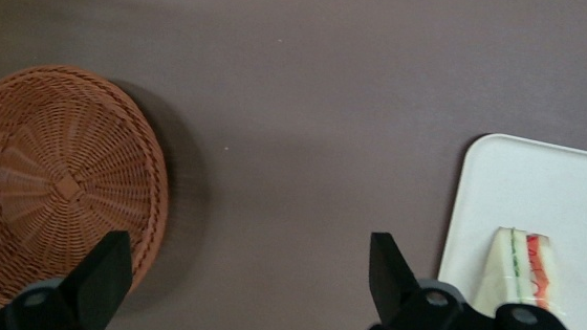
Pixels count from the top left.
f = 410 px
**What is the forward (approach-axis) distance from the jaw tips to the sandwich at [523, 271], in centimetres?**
Roughly 20.7 cm.

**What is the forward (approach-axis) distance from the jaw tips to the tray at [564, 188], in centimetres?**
Roughly 24.4 cm.

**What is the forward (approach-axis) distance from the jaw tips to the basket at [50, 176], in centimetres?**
Roughly 33.2 cm.

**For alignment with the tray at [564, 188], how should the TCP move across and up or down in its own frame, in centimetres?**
Aligning the claw with the tray at [564, 188] in gripper coordinates takes 30.4 cm right and 7.2 cm down.

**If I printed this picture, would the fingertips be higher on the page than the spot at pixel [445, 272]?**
Yes.

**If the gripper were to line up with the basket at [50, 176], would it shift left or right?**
For the basket at [50, 176], it's left.

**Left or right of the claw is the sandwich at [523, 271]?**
Pretty sure it's right.

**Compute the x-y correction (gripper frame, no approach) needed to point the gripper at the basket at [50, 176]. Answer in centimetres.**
In the gripper's own frame, pointing the fingers straight at the basket at [50, 176] calls for a shift of 27.7 cm left and 8.9 cm down.

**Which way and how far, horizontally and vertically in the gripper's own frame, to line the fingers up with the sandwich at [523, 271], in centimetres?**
It's 24.7 cm right and 14.4 cm down in the gripper's frame.

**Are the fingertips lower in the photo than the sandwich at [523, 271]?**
No.

